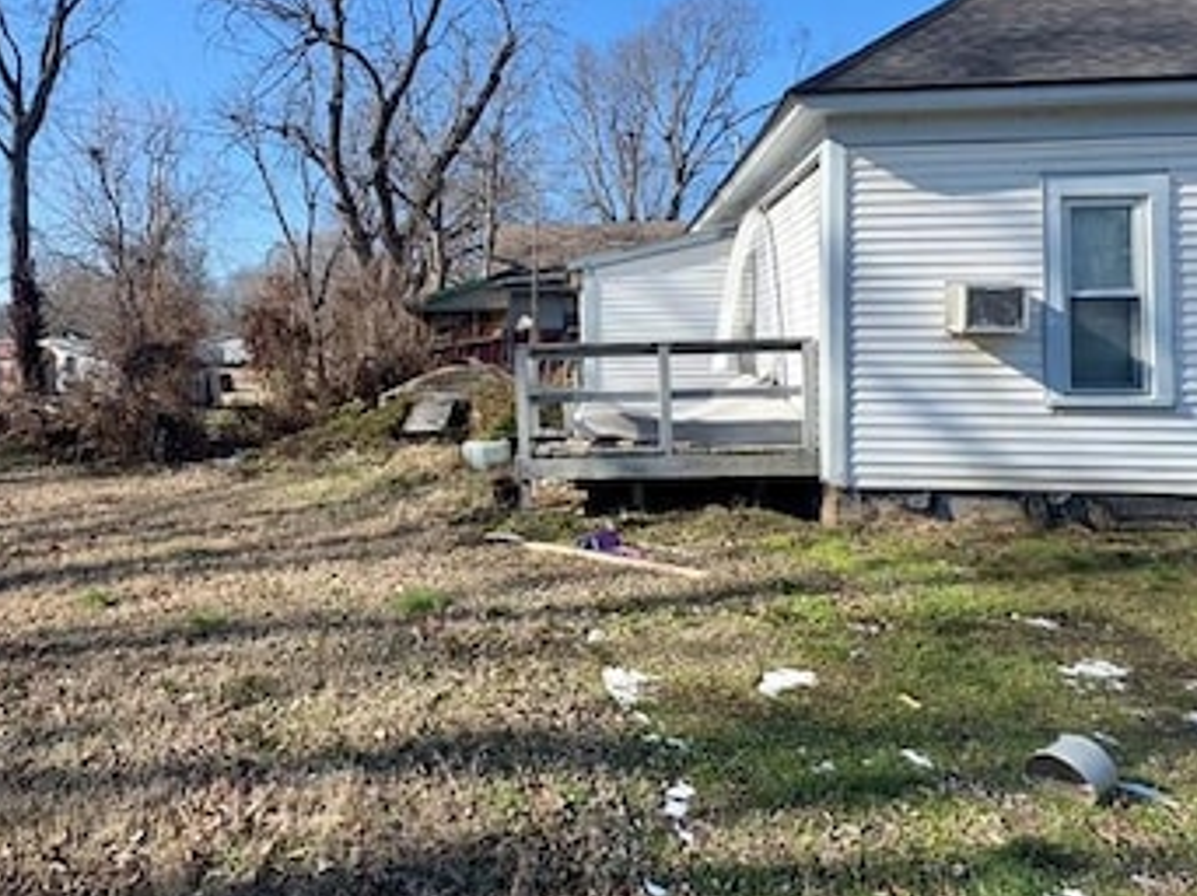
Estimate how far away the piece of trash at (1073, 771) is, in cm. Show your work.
Edges: (1030, 754), (1120, 788)
Real size ≈ 30.5 cm
Size in pixels = √((1120 - 1030)² + (788 - 754)²) = 96 px
Focal length ≈ 1010 px
Distance from the camera = focal length × real size / size in pixels = 1010 × 30.5 / 96 = 320.9 cm
